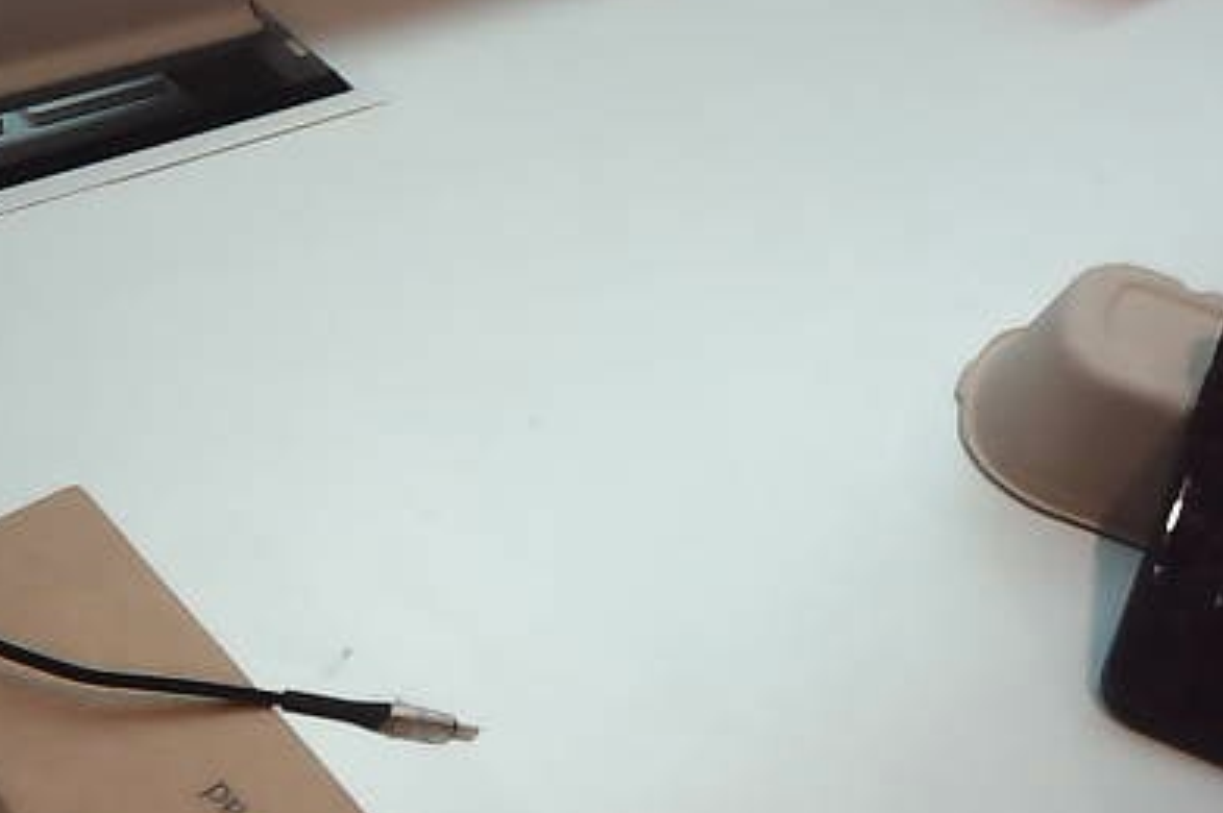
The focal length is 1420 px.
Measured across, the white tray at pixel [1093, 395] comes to 8.0 cm.
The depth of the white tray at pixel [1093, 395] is 49.8 cm.
